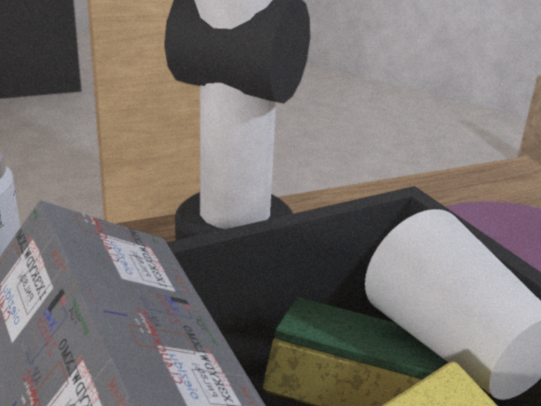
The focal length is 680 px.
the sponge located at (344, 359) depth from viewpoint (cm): 37
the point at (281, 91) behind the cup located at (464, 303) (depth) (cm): 18
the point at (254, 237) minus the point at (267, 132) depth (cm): -13
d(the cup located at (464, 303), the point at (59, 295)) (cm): 20
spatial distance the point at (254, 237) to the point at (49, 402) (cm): 19
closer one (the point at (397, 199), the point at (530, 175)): point at (397, 199)
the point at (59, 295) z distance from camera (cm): 27
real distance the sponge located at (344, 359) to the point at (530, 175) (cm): 51
